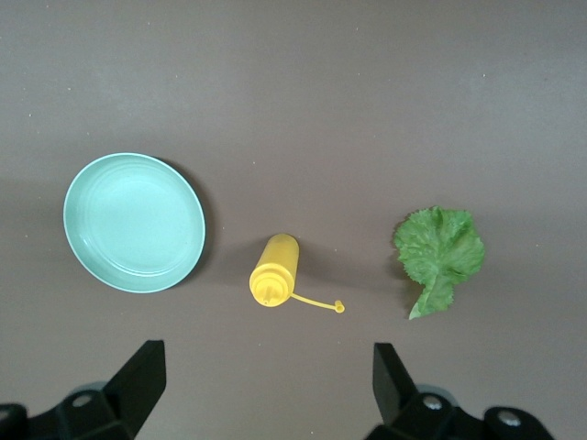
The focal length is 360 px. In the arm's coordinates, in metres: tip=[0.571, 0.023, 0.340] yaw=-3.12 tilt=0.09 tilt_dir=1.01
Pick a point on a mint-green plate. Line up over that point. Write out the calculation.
Mint-green plate: pixel (133, 215)
Spot straight below the gripper: (297, 218)
Offset right in the picture ≈ -0.233 m
Offset up in the picture ≈ 0.004 m
Picture right, in the arm's axes = (cos(yaw), sin(yaw)) = (cos(-3.12), sin(-3.12)) = (-1.000, -0.022)
Picture up, in the arm's axes = (-sin(yaw), cos(yaw)) = (0.022, -1.000)
Move = offset right × picture right + offset up × picture up = -0.233 × (-1.000, -0.022) + 0.004 × (0.022, -1.000) = (0.233, 0.001) m
New position = tip + move = (0.571, 0.023) + (0.233, 0.001) = (0.804, 0.024) m
Distance to move = √(0.233² + 0.001²) = 0.233 m
Lined up already (within 0.02 m)? 0.233 ≥ 0.02, so no
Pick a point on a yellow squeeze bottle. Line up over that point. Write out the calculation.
Yellow squeeze bottle: pixel (271, 281)
Spot straight below the gripper: (297, 218)
Offset right in the picture ≈ -0.021 m
Offset up in the picture ≈ -0.039 m
Picture right, in the arm's axes = (cos(yaw), sin(yaw)) = (cos(-3.12), sin(-3.12)) = (-1.000, -0.022)
Picture up, in the arm's axes = (-sin(yaw), cos(yaw)) = (0.022, -1.000)
Move = offset right × picture right + offset up × picture up = -0.021 × (-1.000, -0.022) + (-0.039) × (0.022, -1.000) = (0.020, 0.039) m
New position = tip + move = (0.571, 0.023) + (0.020, 0.039) = (0.591, 0.062) m
Distance to move = √(0.020² + 0.039²) = 0.044 m
Lined up already (within 0.02 m)? 0.044 ≥ 0.02, so no
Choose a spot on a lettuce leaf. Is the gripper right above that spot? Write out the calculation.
Lettuce leaf: pixel (438, 245)
Spot straight below the gripper: (297, 218)
Offset right in the picture ≈ 0.195 m
Offset up in the picture ≈ -0.036 m
Picture right, in the arm's axes = (cos(yaw), sin(yaw)) = (cos(-3.12), sin(-3.12)) = (-1.000, -0.022)
Picture up, in the arm's axes = (-sin(yaw), cos(yaw)) = (0.022, -1.000)
Move = offset right × picture right + offset up × picture up = 0.195 × (-1.000, -0.022) + (-0.036) × (0.022, -1.000) = (-0.196, 0.032) m
New position = tip + move = (0.571, 0.023) + (-0.196, 0.032) = (0.375, 0.055) m
Distance to move = √((-0.196)² + 0.032²) = 0.199 m
Lined up (within 0.02 m)? 0.199 ≥ 0.02, so no
